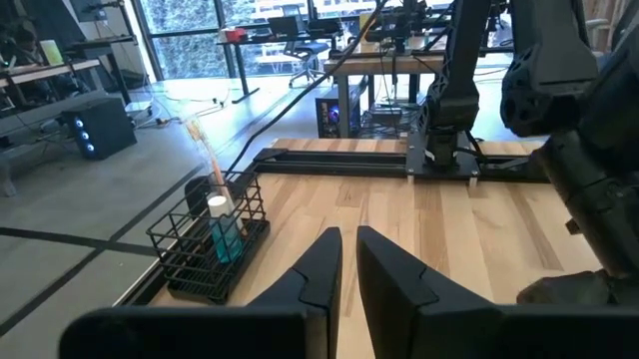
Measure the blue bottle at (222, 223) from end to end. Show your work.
Real size ≈ 8.7 cm
Opposite edges: (214, 196), (233, 260)
Size in pixels = √((233 − 214)² + (260 − 196)²) = 67 px
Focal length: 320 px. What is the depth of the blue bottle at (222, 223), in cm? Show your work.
Distance = focal length × real size / size in pixels = 320 × 8.7 / 67 = 41.6 cm
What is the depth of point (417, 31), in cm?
173.8
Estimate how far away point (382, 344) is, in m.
0.08
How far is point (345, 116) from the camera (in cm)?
186.4
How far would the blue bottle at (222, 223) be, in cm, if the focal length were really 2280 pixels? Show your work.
Distance = focal length × real size / size in pixels = 2280 × 8.7 / 67 = 296.1 cm
